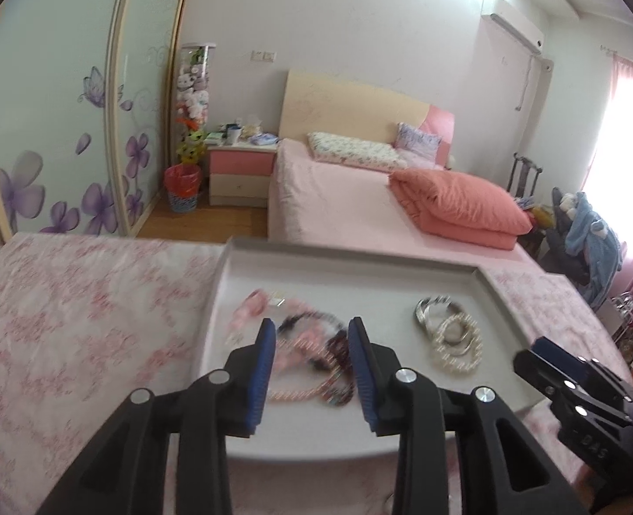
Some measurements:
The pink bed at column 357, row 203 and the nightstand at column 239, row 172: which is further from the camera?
The nightstand.
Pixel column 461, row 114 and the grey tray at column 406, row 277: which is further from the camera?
Pixel column 461, row 114.
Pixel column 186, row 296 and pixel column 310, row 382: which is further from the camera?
Pixel column 186, row 296.
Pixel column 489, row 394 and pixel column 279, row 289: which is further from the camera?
Pixel column 279, row 289.
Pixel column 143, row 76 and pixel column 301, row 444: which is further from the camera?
Pixel column 143, row 76.
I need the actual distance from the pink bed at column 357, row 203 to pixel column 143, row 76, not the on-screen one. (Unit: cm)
148.1 cm.
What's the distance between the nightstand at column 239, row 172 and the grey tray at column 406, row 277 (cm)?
167.1 cm.
